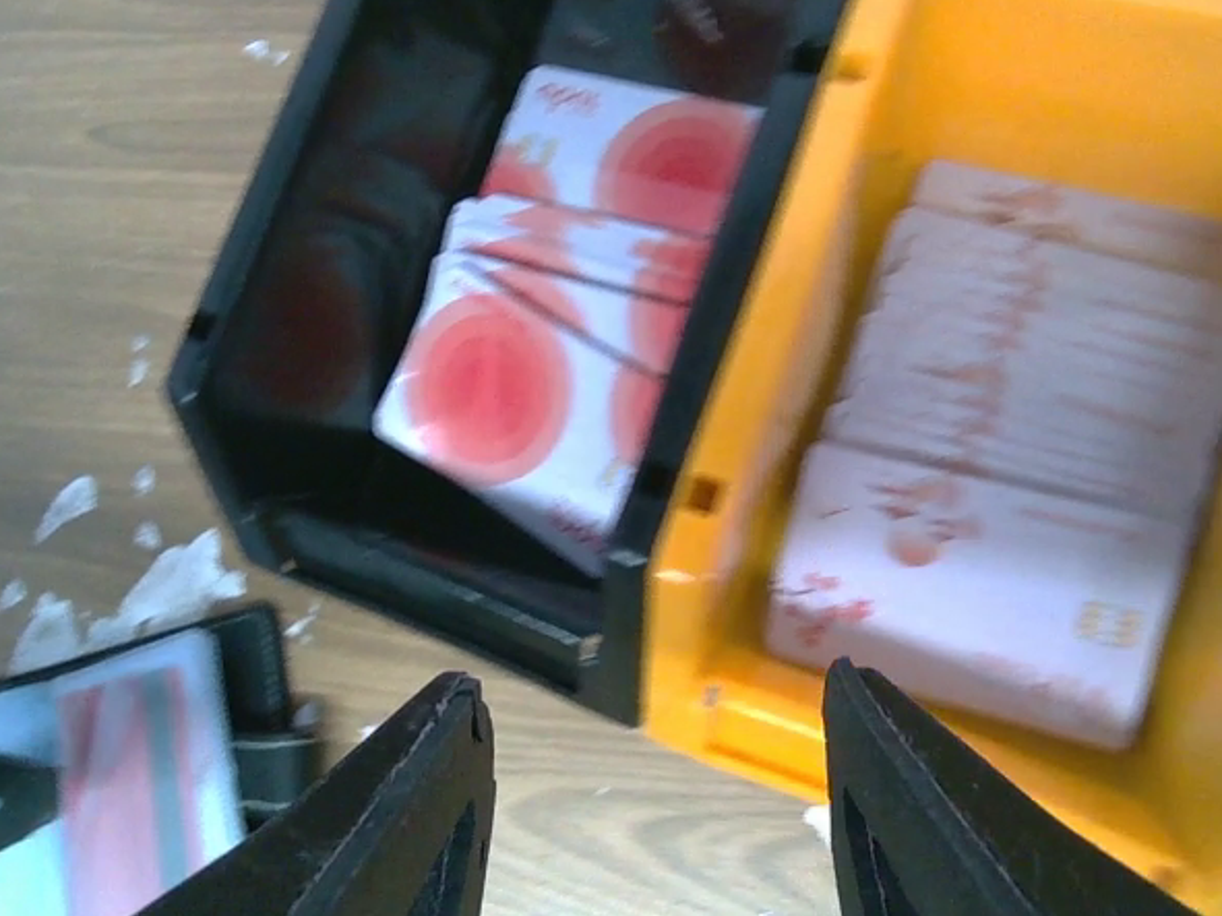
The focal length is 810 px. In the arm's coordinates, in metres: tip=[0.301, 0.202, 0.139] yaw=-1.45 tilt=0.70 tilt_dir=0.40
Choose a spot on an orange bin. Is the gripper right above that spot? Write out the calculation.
Orange bin: at (1136, 75)
Spot straight below the gripper: (751, 666)
Gap right in the picture ~ 0.088 m
Gap up in the picture ~ 0.122 m
Picture right, in the arm's axes = (cos(yaw), sin(yaw)) = (cos(-1.45), sin(-1.45)) = (0.121, -0.993)
Picture up, in the arm's axes = (-sin(yaw), cos(yaw)) = (0.993, 0.121)
Move = gap right * picture right + gap up * picture up = 0.088 * (0.121, -0.993) + 0.122 * (0.993, 0.121) = (0.132, -0.073) m
Goal = tip + move = (0.301, 0.202) + (0.132, -0.073) = (0.433, 0.129) m
Distance to move = sqrt(0.132**2 + (-0.073)**2) = 0.151 m
Lined up (within 0.02 m)? 0.151 >= 0.02, so no
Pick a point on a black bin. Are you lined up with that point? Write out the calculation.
Black bin: at (433, 27)
Spot straight below the gripper: (751, 666)
Gap right in the picture ~ -0.076 m
Gap up in the picture ~ 0.163 m
Picture right, in the arm's axes = (cos(yaw), sin(yaw)) = (cos(-1.45), sin(-1.45)) = (0.121, -0.993)
Picture up, in the arm's axes = (-sin(yaw), cos(yaw)) = (0.993, 0.121)
Move = gap right * picture right + gap up * picture up = -0.076 * (0.121, -0.993) + 0.163 * (0.993, 0.121) = (0.153, 0.095) m
Goal = tip + move = (0.301, 0.202) + (0.153, 0.095) = (0.454, 0.297) m
Distance to move = sqrt(0.153**2 + 0.095**2) = 0.180 m
Lined up (within 0.02 m)? 0.180 >= 0.02, so no
